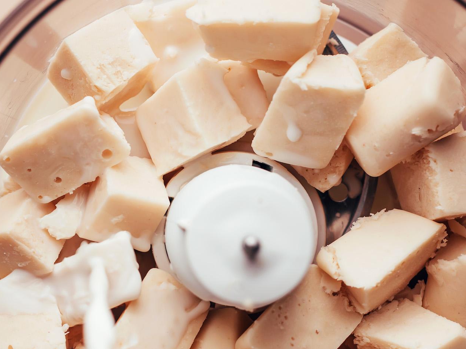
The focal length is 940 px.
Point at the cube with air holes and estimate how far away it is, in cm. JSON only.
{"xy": [64, 151], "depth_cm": 27.6}
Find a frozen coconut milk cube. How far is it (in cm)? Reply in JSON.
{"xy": [257, 16], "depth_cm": 26.8}
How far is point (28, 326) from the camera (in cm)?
28.6
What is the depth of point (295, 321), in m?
0.288
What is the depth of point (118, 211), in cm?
27.9
